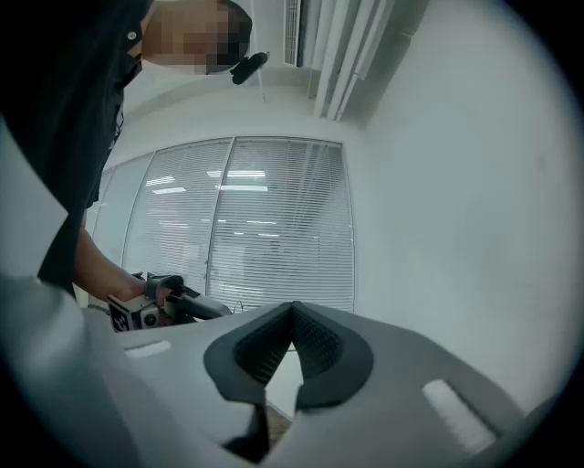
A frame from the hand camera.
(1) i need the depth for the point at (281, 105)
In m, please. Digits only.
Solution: 1.306
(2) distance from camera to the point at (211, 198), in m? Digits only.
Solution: 1.068
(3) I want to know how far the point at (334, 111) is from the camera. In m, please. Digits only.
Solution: 1.159
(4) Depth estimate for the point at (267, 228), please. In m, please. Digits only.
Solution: 1.032
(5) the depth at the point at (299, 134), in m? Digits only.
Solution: 1.204
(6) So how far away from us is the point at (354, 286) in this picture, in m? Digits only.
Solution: 0.901
